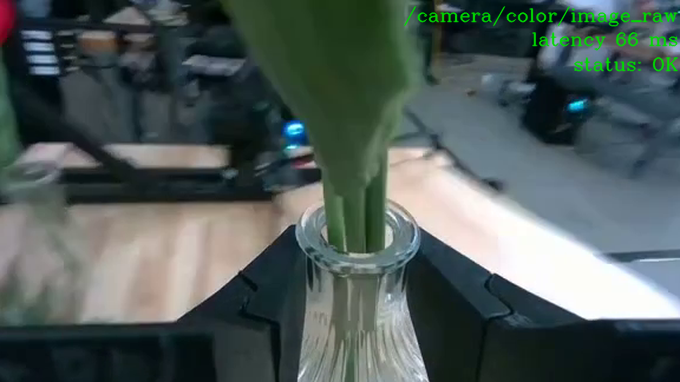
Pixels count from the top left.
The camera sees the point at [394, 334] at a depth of 101 millimetres.
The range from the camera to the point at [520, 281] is 281 millimetres.
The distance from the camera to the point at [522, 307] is 63 millimetres.
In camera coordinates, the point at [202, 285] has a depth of 425 millimetres.
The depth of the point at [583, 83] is 2966 millimetres.
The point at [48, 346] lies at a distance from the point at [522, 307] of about 63 millimetres.
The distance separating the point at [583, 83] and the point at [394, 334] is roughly 3522 millimetres.
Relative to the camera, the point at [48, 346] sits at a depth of 34 millimetres.
